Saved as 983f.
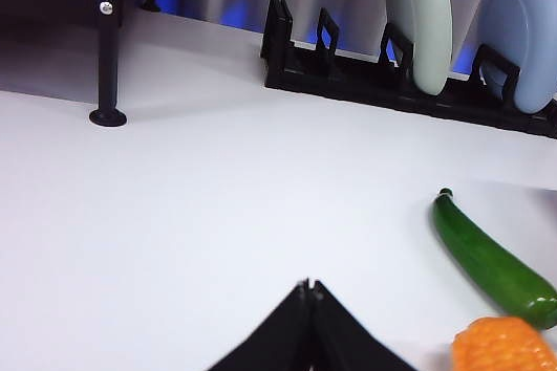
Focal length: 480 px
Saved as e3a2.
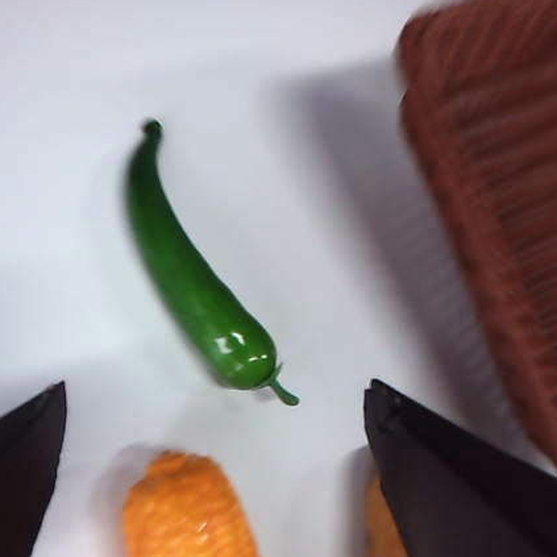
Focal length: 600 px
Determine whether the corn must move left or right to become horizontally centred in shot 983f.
left
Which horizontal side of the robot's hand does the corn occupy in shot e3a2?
left
